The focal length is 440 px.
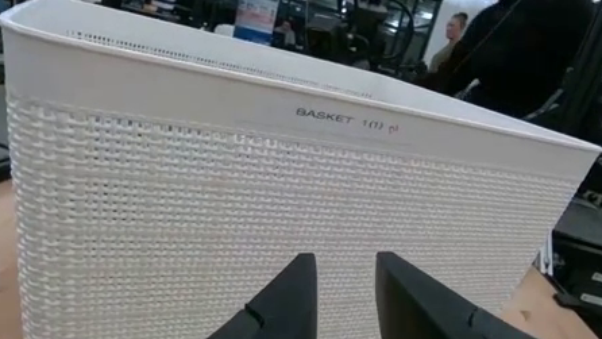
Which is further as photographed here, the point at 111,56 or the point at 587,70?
the point at 587,70

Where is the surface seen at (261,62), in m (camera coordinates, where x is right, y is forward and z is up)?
(-0.040, 0.448, 0.107)

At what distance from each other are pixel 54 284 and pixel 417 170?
182 mm

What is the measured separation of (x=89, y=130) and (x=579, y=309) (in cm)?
62.3

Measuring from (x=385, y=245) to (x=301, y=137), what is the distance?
0.305 ft

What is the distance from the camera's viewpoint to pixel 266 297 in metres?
0.078

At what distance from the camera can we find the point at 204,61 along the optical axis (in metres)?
0.423

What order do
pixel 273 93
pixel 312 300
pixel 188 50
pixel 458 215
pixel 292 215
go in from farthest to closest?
1. pixel 188 50
2. pixel 458 215
3. pixel 292 215
4. pixel 273 93
5. pixel 312 300

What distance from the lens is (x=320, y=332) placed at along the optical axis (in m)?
0.262

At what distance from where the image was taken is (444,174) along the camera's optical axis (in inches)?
9.58

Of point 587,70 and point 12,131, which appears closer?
point 12,131

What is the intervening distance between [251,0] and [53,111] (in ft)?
3.815

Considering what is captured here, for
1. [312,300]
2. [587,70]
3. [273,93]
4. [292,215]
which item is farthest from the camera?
[587,70]

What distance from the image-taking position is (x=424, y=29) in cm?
549.4

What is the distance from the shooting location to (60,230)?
0.174m

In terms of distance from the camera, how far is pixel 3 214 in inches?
17.23

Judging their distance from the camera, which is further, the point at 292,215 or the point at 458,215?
the point at 458,215

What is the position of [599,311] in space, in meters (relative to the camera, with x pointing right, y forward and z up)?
(0.539, 0.768, -0.256)

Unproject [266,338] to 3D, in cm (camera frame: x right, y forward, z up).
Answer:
(-0.5, 6.3, -2.5)

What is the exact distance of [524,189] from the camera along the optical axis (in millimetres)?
278

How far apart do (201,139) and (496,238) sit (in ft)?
0.696

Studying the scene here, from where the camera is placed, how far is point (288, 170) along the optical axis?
202 millimetres

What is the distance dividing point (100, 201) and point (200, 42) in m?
0.277
